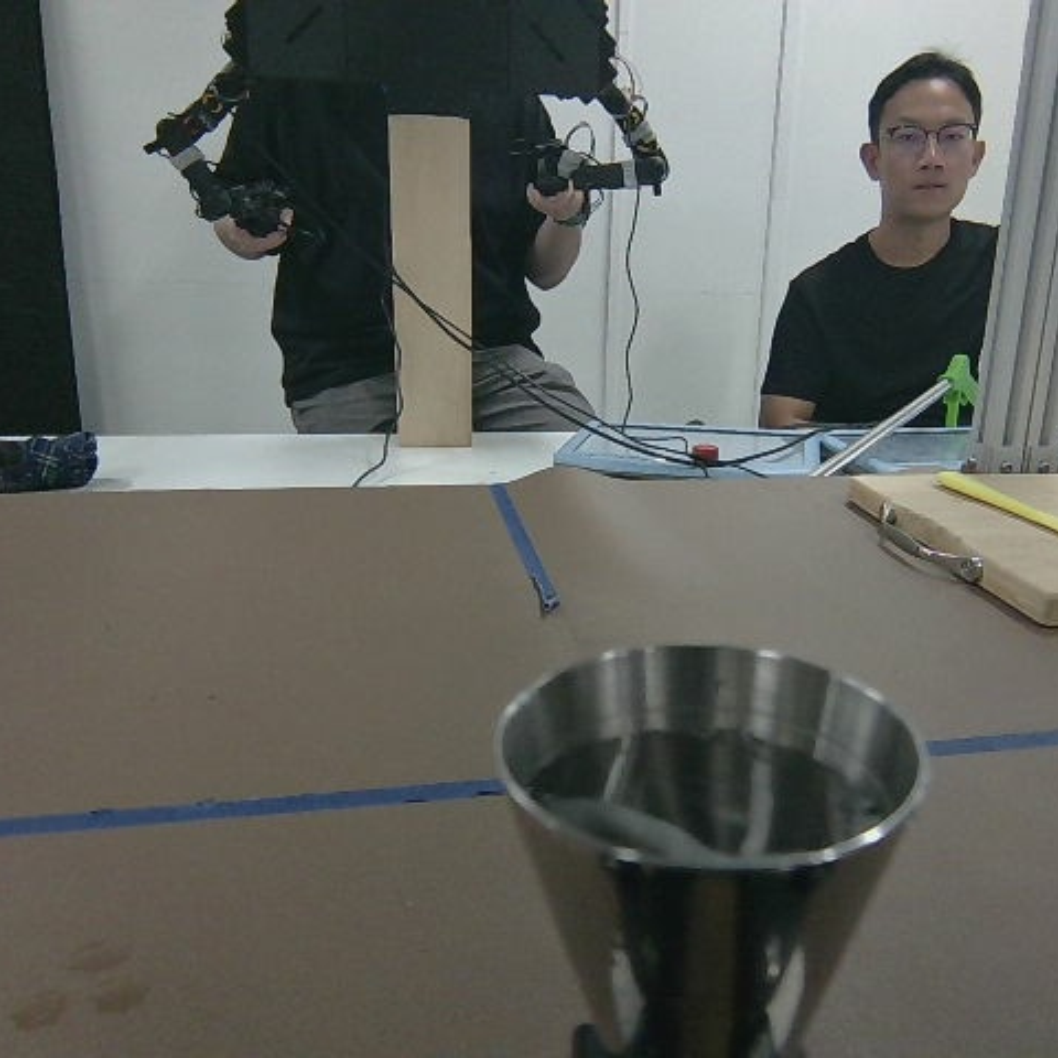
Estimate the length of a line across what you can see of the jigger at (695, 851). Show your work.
Physical size ≈ 3.9 cm
Endpoints: (530, 851), (889, 851)
Apparent size = 889 - 530 = 359 px
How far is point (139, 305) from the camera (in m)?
2.330
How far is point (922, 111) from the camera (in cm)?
163.7
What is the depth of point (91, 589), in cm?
50.1
